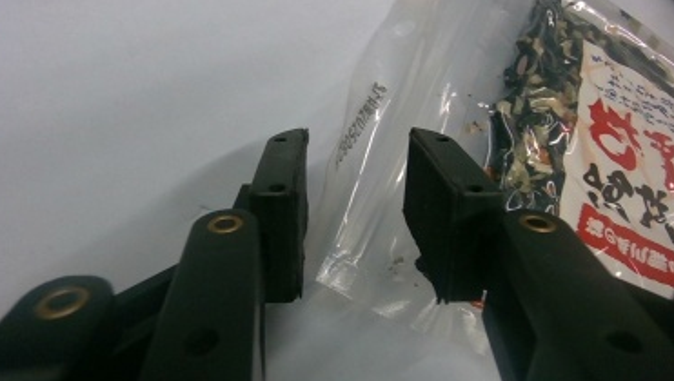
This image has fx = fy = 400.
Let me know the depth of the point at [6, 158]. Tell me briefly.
Somewhere near 0.089 m.

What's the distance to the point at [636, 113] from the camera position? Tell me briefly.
Roughly 0.153 m.

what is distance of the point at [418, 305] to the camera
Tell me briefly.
Looks like 0.110 m.

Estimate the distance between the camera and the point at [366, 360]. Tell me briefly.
The depth is 0.100 m.

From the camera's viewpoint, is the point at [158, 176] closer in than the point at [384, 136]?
Yes.

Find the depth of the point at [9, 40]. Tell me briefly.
It's about 0.099 m away.

